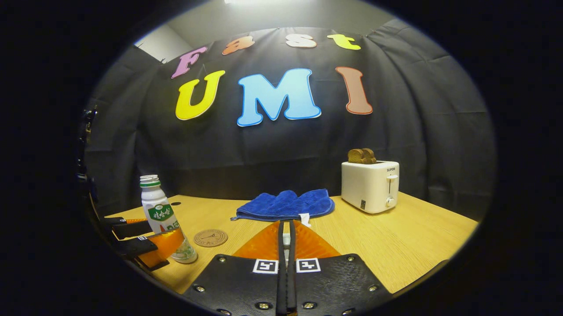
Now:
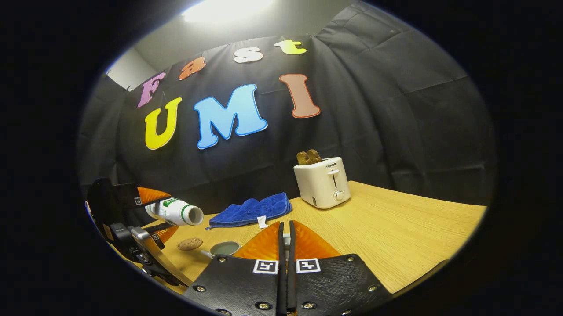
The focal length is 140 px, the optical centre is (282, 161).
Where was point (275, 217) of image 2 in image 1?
[318, 216]
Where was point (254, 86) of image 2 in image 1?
[309, 71]
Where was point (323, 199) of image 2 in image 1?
[373, 204]
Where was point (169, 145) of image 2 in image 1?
[203, 118]
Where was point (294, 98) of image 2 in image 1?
[350, 92]
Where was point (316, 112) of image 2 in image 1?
[369, 110]
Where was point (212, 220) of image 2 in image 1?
[240, 209]
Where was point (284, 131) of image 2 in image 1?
[335, 123]
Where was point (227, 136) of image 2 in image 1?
[273, 117]
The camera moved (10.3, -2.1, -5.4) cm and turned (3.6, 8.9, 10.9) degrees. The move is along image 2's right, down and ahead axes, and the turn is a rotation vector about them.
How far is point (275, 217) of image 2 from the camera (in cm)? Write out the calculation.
In image 1: (318, 216)
Lens distortion: too large to triangulate
Depth ~ 43.6 cm
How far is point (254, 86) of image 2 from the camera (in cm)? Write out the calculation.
In image 1: (309, 71)
Lens distortion: too large to triangulate
Depth ~ 67.7 cm
